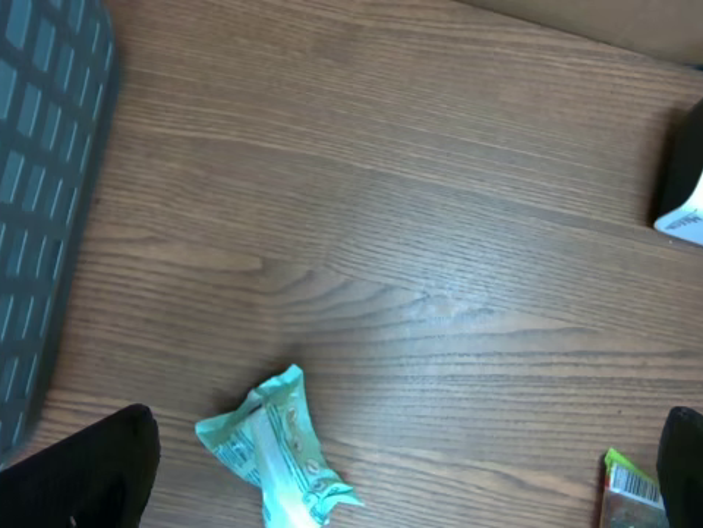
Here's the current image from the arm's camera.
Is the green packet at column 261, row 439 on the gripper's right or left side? left
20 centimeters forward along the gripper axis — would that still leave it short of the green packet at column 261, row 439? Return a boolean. false
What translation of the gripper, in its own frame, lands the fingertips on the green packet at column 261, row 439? left: 9.2 centimeters / down: 16.8 centimeters / forward: 16.0 centimeters
